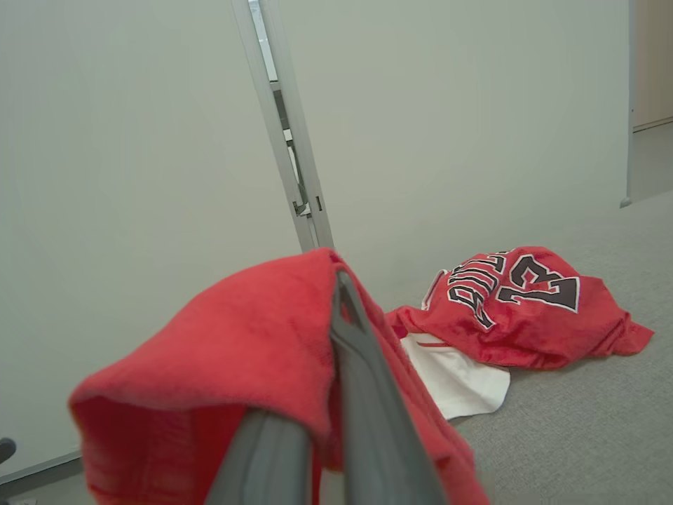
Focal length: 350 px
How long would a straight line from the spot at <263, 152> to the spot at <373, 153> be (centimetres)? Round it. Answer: approximately 26 centimetres
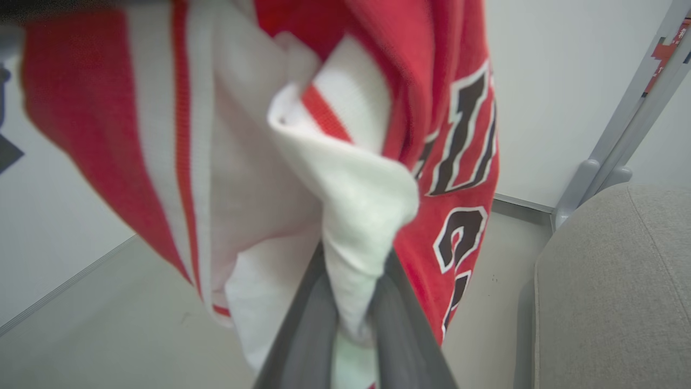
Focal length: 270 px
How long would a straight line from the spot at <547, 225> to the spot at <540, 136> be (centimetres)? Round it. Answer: approximately 29 centimetres
